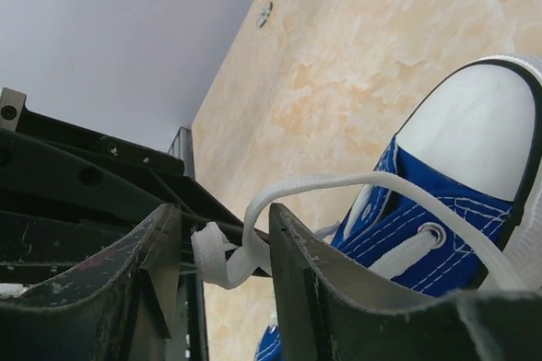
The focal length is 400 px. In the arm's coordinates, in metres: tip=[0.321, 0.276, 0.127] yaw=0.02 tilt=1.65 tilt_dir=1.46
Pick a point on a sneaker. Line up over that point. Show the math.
Sneaker: at (492, 147)
Where the gripper would land: (436, 290)
Gap right in the picture: about 0.068 m
Gap up in the picture: about 0.009 m
Picture right, in the arm's axes = (cos(yaw), sin(yaw)) = (cos(0.02), sin(0.02)) = (1.000, 0.020)
Picture up, in the arm's axes = (-sin(yaw), cos(yaw)) = (-0.020, 1.000)
Move = gap right * picture right + gap up * picture up = 0.068 * (1.000, 0.020) + 0.009 * (-0.020, 1.000) = (0.068, 0.010) m
Target = tip + move = (0.321, 0.276) + (0.068, 0.010) = (0.389, 0.286) m
Distance to move = sqrt(0.068^2 + 0.010^2) = 0.069 m
Already lined up (within 0.02 m)? 0.069 >= 0.02, so no
